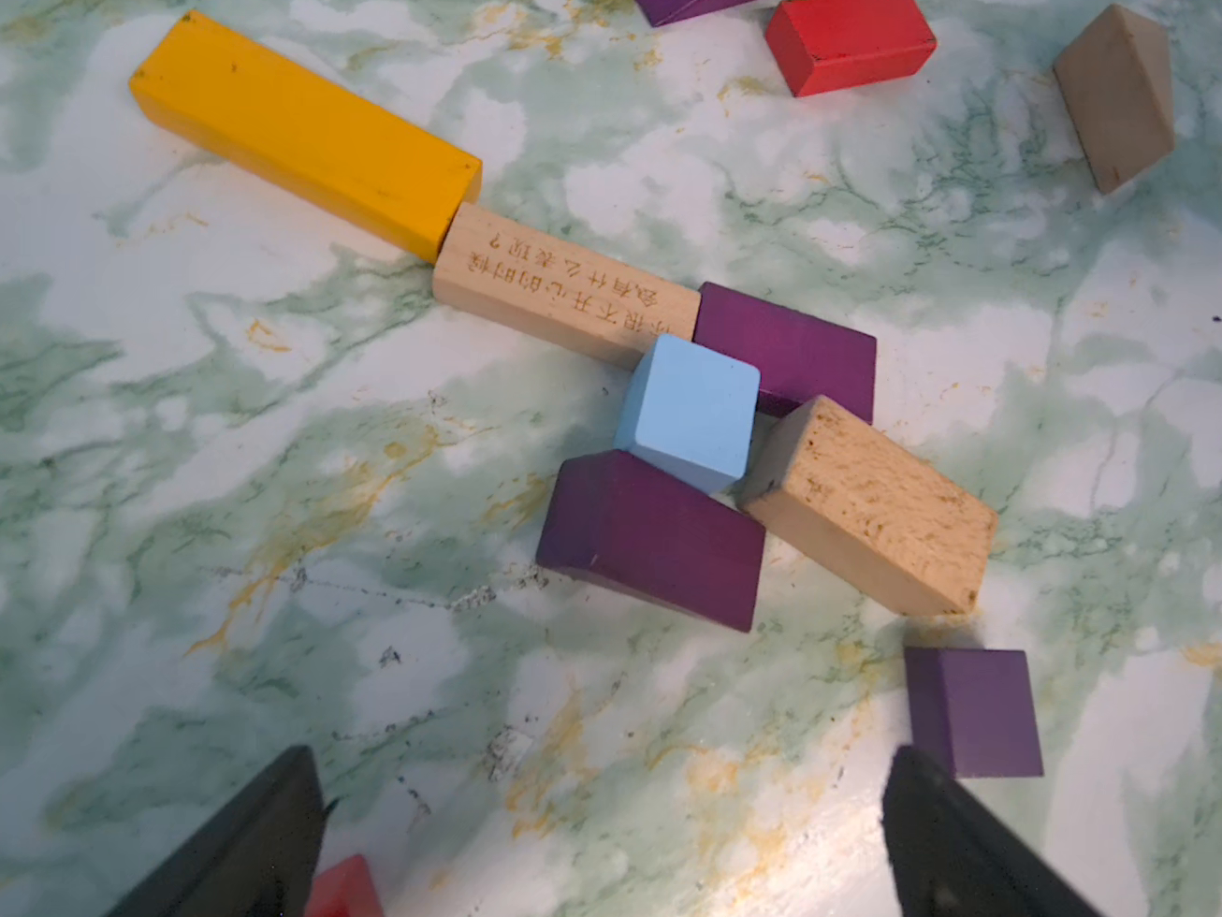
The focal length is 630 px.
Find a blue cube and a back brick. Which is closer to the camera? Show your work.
Blue cube: at (687, 412), depth ≈ 16.2 cm
Back brick: at (790, 348), depth ≈ 19.3 cm
Comparison: 16.2 < 19.3
Closer to the camera: blue cube
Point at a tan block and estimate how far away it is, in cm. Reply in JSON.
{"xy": [871, 502], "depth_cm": 16.7}
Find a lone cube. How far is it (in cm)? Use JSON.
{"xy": [974, 713], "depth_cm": 17.3}
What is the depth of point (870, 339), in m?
0.20
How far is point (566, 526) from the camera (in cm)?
16.4
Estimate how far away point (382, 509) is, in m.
0.17
